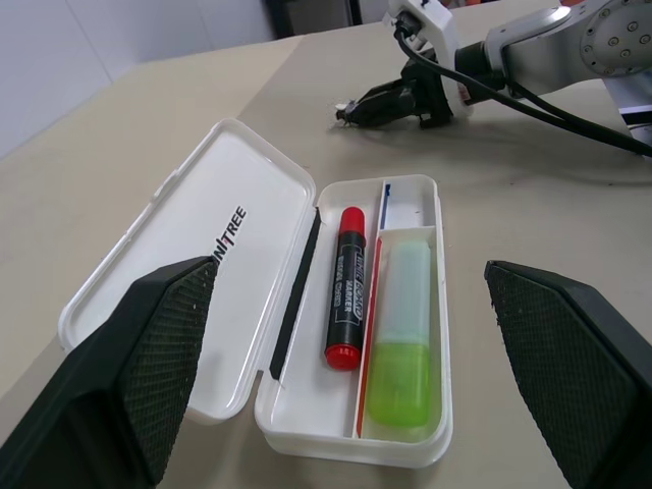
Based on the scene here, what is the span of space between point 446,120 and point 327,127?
0.126 metres

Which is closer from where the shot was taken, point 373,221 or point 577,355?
point 577,355

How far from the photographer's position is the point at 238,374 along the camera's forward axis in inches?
8.24

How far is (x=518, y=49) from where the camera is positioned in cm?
30.7

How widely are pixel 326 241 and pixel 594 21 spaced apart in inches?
9.43

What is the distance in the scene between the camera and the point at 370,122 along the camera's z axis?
1.323 ft

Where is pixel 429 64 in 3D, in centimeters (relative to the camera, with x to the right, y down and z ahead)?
(8.7, -15.0, 32.9)

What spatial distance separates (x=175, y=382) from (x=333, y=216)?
24.6 cm

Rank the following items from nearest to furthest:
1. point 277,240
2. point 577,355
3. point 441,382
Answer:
point 577,355 → point 441,382 → point 277,240

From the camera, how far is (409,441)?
7.05 inches

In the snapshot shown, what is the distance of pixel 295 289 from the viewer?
25.5 cm

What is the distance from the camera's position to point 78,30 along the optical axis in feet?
2.412

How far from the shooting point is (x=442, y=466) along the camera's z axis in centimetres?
16.8

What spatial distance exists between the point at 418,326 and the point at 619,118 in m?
0.250

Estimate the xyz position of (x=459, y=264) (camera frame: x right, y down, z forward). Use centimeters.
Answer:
(8.5, 1.1, 25.0)

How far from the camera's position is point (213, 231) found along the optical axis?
0.756ft

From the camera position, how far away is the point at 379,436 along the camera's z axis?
0.600 ft

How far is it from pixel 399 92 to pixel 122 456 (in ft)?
1.194

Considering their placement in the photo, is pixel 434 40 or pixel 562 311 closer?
pixel 562 311

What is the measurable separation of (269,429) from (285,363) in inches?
1.69

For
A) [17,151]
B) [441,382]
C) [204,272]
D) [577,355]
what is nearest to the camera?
[577,355]

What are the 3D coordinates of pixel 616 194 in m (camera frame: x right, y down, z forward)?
(0.192, -0.034, 0.259)

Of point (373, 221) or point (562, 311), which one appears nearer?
point (562, 311)
